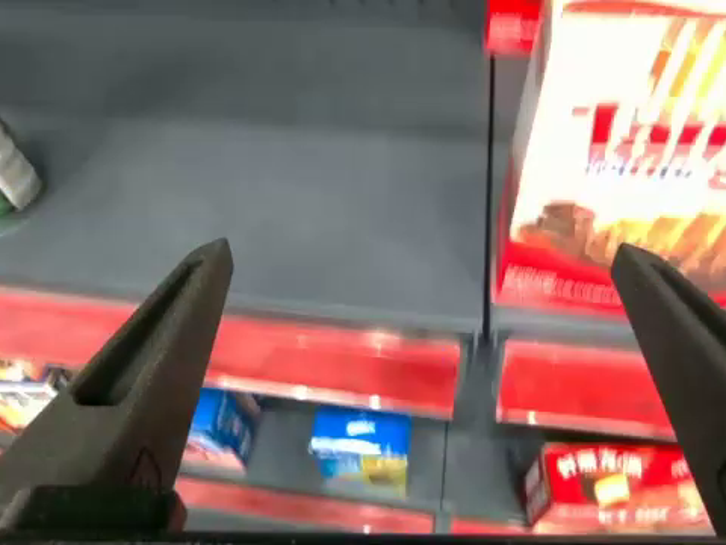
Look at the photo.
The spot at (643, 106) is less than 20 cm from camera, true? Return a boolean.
true
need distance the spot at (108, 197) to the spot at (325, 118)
about 14.2 cm
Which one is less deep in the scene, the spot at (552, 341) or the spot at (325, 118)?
the spot at (552, 341)
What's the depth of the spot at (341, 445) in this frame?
about 48.4 cm
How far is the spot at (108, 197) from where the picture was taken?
about 30.1 cm
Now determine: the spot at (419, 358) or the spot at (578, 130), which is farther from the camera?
the spot at (419, 358)
